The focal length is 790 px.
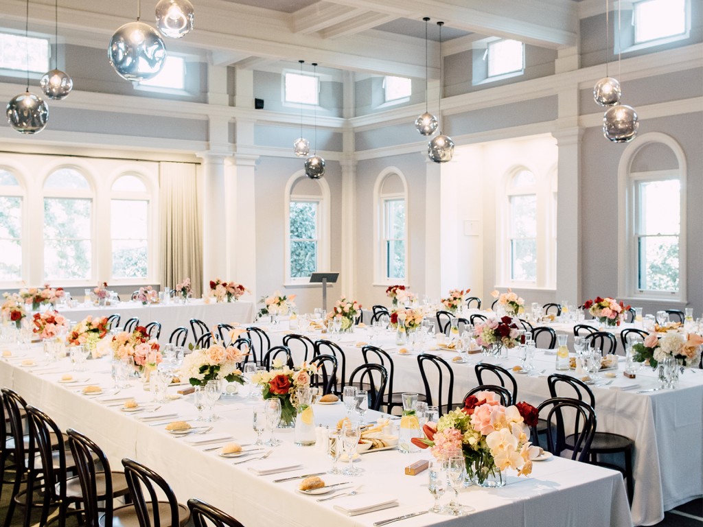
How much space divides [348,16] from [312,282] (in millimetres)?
4763

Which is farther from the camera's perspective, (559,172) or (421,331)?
(559,172)

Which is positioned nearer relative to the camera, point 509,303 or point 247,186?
point 509,303

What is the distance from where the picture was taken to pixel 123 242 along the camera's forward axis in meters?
13.9

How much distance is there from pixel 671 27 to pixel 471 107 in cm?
334

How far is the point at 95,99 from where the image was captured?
12.4 m

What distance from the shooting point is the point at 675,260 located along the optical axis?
32.8 feet

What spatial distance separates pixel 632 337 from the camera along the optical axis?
593 cm

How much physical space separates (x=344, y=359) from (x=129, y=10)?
5.20 meters

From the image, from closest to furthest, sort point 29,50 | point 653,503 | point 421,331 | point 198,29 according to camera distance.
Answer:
point 653,503, point 421,331, point 198,29, point 29,50

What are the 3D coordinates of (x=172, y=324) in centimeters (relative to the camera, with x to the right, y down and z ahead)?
(-256, 88, 1123)

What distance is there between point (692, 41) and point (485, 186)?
4629 millimetres

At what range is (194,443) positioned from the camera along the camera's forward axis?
383 centimetres

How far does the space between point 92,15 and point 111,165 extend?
4.70 m

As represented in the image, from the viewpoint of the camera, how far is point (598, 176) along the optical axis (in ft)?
34.8

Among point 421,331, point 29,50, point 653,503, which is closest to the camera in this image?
point 653,503

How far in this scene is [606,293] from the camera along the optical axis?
10562 millimetres

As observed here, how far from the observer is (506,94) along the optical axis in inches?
464

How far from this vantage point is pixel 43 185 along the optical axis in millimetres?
13000

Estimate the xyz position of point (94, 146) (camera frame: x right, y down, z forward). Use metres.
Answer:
(-4.12, -1.88, 12.59)

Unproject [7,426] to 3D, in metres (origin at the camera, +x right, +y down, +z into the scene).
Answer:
(-2.82, 1.33, 6.42)

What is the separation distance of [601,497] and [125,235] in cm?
1186

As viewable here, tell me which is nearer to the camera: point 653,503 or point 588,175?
point 653,503
